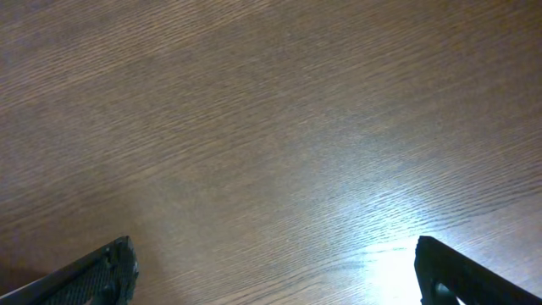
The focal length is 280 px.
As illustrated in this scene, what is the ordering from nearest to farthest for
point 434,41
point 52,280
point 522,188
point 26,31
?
point 52,280, point 26,31, point 434,41, point 522,188

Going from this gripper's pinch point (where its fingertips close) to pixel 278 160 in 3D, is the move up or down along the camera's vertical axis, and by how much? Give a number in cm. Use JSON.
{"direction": "up", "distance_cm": 2.6}

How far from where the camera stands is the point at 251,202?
0.271 meters

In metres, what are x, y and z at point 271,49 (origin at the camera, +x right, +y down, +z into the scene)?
(0.003, -0.093, 0.250)

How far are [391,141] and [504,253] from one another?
0.636 feet

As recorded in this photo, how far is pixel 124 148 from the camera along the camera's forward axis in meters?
0.252

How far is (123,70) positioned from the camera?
0.242m

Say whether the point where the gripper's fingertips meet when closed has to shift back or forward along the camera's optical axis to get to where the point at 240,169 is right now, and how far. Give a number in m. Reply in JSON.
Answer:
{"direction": "forward", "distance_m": 0.170}

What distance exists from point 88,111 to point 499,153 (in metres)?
0.409

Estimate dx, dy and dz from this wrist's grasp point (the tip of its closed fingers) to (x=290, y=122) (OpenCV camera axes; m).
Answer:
(0.021, -0.062, 0.167)

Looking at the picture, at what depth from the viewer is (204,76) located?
0.815 ft

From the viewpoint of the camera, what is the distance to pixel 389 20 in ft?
0.839

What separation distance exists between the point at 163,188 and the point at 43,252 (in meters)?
0.130

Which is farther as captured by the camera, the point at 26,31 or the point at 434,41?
the point at 434,41

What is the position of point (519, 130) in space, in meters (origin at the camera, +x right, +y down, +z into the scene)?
(0.263, -0.022, 0.285)

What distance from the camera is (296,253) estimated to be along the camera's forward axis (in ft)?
0.931

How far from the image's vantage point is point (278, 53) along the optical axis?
251 millimetres

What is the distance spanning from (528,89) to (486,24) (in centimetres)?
8.1

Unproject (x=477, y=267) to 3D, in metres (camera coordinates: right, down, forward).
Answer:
(0.052, 0.029, 0.067)

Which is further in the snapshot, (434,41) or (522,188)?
(522,188)

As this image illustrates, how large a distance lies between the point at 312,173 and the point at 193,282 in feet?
0.540

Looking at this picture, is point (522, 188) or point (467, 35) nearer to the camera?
point (467, 35)

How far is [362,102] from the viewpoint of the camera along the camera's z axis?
265mm

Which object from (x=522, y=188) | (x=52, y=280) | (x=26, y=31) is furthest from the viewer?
(x=522, y=188)

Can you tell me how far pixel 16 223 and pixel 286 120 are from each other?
270 millimetres

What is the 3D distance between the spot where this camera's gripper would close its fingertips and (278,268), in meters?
0.209

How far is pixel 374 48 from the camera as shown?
0.848ft
